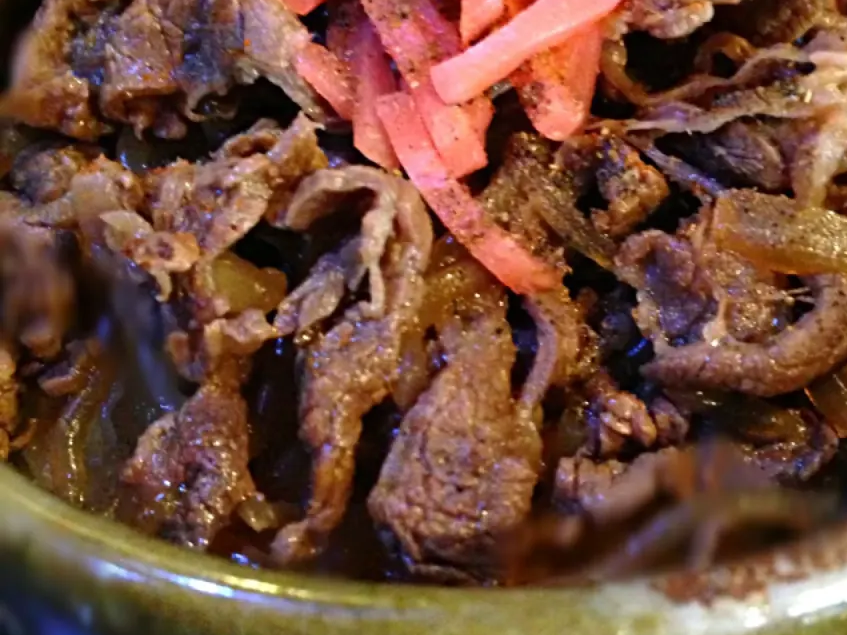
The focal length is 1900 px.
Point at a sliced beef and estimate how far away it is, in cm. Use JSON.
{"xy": [350, 332], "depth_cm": 24.5}
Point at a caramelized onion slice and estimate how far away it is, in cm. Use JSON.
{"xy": [816, 241], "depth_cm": 24.8}
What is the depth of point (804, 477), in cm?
23.8
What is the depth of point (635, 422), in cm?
23.9
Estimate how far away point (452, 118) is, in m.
0.25
